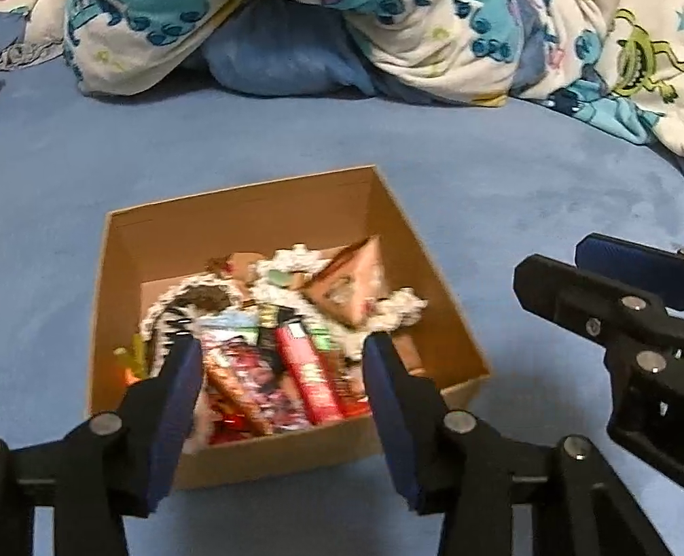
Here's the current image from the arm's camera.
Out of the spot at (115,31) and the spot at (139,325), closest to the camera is the spot at (139,325).
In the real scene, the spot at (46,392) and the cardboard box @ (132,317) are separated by 3.6 inches, point to point.
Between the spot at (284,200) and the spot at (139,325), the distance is 5.6 inches.
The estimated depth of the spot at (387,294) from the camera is 12.6 inches.
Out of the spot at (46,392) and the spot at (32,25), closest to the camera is the spot at (46,392).
